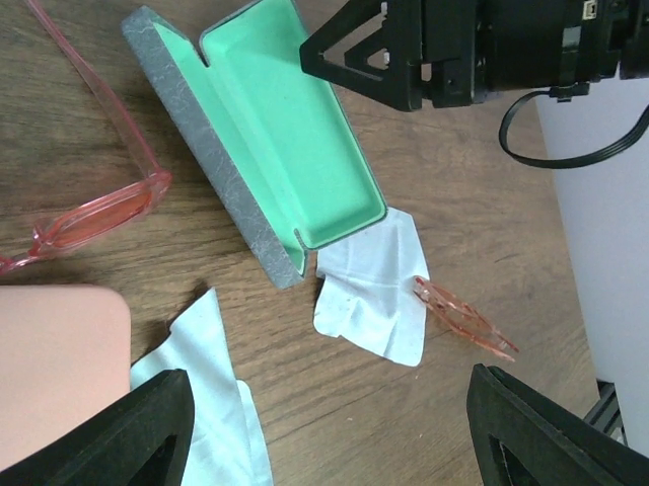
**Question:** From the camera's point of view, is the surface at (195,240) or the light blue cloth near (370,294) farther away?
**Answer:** The light blue cloth near (370,294), it's more distant.

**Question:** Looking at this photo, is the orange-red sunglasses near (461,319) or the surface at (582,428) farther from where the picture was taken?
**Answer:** The orange-red sunglasses near (461,319) is farther.

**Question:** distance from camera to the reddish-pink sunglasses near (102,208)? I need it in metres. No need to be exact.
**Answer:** Somewhere near 0.18 meters.

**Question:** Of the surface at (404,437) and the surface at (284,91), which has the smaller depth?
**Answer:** That would be the surface at (284,91).

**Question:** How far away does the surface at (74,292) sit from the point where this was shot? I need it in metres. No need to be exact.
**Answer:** The surface at (74,292) sits about 0.17 meters away.

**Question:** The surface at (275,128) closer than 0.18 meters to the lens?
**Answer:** no

